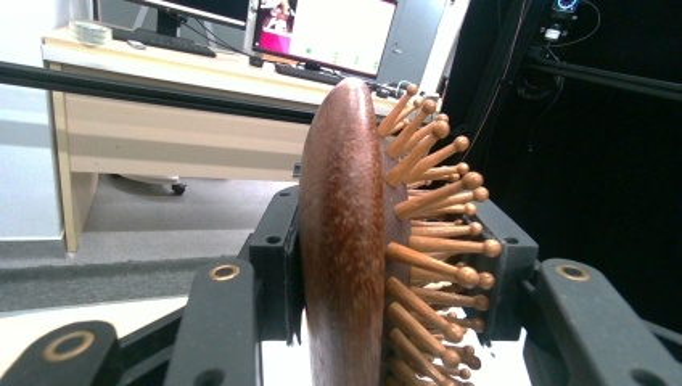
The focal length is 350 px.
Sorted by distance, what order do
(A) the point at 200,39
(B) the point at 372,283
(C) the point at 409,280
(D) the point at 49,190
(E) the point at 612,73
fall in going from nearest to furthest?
(B) the point at 372,283
(C) the point at 409,280
(E) the point at 612,73
(D) the point at 49,190
(A) the point at 200,39

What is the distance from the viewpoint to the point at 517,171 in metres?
1.388

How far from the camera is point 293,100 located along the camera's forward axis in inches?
49.55

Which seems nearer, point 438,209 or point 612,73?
point 438,209

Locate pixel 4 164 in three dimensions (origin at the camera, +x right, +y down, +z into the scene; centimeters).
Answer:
(-101.7, -8.4, 104.3)

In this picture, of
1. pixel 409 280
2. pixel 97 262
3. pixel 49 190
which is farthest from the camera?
pixel 97 262

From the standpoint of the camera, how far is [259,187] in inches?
82.03

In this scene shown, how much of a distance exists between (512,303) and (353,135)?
52 mm

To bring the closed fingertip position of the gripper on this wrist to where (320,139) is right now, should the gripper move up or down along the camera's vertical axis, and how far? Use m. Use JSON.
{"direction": "up", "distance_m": 0.019}

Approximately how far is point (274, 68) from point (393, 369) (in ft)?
4.983

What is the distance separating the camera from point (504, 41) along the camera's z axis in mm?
1177

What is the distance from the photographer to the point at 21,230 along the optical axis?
1.142 metres

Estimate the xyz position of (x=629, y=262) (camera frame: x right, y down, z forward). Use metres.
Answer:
(0.859, 0.210, 1.033)

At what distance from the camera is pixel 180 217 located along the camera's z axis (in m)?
1.604

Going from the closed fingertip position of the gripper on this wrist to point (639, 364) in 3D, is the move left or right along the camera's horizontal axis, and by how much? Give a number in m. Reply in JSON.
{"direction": "right", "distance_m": 0.032}

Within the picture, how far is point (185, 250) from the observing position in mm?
1410

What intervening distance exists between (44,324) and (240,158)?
3.462ft

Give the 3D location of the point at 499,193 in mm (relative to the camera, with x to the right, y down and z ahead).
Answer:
(652, 4, 1443)

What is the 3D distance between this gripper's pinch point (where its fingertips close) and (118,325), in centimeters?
38.1

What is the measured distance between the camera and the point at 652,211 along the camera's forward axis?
38.41 inches

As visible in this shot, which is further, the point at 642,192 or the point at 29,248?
the point at 29,248

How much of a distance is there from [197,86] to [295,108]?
1.139 feet

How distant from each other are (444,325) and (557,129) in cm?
138.9

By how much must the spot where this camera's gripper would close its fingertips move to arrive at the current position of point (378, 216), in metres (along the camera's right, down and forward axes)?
(-0.002, -0.003, -0.045)

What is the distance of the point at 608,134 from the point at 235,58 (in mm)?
1391

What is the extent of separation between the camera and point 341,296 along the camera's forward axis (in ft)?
0.219
